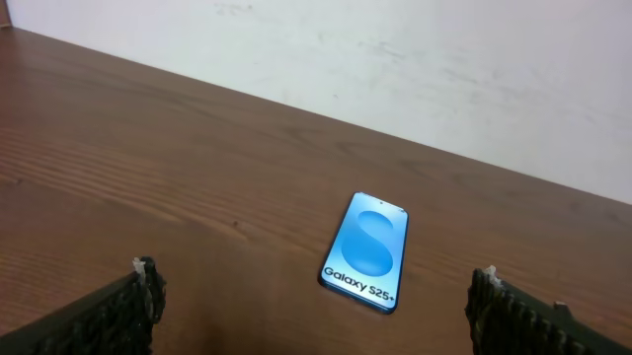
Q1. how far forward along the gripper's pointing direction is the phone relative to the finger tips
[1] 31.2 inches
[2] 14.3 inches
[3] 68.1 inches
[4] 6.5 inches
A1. 4

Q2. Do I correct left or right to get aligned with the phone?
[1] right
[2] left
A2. 1

